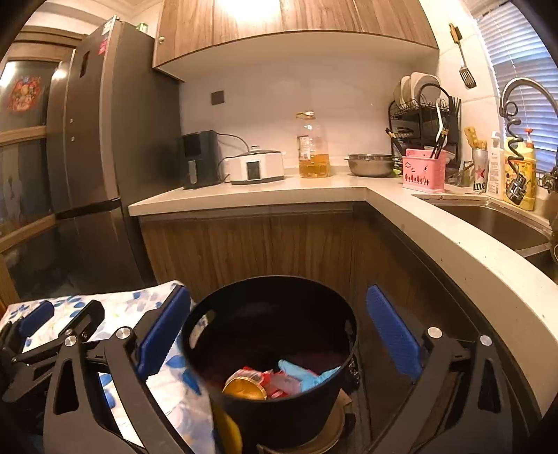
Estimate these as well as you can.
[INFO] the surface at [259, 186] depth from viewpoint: 84 centimeters
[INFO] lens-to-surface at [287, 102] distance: 112 centimeters
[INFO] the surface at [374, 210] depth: 65 centimeters
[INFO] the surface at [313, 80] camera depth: 105 centimeters
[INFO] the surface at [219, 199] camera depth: 75 centimeters
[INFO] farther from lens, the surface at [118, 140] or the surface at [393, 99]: the surface at [393, 99]
